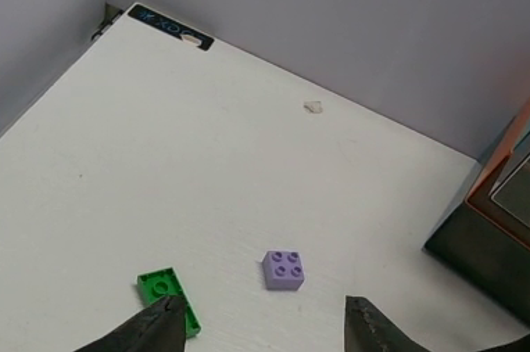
Operator: Suppose the lavender cube near (285, 275) gets packed so it sits right over the green brick near (158, 283). In the photo, does the lavender cube near (285, 275) move right or left?
Robot: Left.
Operator: With x growing to the right, is centre_x minus the green brick near (158, 283)'s x greater than zero?
Robot: Yes.
